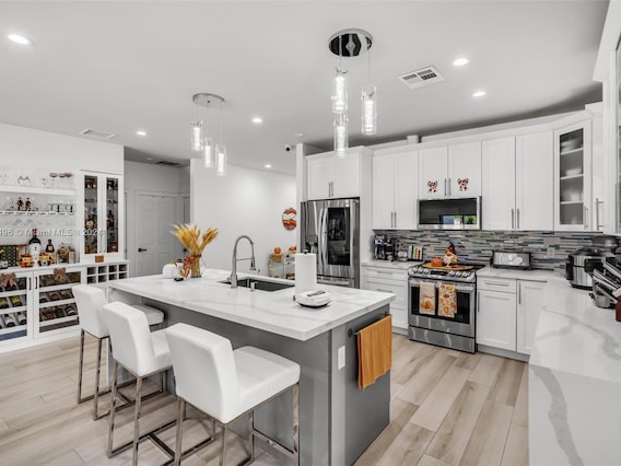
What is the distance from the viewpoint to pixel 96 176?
482 centimetres

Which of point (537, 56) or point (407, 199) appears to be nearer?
point (537, 56)

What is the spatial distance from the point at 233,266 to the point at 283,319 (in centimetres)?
95

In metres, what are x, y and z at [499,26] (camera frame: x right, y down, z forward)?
(1.18, -1.29, 2.09)

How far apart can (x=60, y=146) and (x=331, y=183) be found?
3681 mm

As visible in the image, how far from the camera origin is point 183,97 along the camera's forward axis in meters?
3.29

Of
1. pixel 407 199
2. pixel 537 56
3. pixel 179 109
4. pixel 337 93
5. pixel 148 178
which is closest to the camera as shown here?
pixel 337 93

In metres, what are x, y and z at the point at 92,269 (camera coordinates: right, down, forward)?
(-3.01, 0.50, 4.65)

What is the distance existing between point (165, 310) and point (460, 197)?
3.39 metres

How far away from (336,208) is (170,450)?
3.32 meters

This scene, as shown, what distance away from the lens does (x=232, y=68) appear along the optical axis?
2672 mm

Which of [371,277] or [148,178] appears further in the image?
[148,178]

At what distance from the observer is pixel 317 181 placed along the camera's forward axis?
16.2ft

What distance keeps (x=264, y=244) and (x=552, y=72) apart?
5995mm

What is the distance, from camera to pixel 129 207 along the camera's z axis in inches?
256

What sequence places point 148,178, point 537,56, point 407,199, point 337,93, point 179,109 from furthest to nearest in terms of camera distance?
point 148,178 → point 407,199 → point 179,109 → point 537,56 → point 337,93

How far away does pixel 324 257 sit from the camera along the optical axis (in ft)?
15.4

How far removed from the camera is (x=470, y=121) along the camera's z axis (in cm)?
400

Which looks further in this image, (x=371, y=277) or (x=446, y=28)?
(x=371, y=277)

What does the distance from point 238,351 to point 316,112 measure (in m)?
2.73

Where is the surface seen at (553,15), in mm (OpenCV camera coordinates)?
(1433, -1278, 1967)

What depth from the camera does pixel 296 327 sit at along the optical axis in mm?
1581

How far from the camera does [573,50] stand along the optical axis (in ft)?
7.72
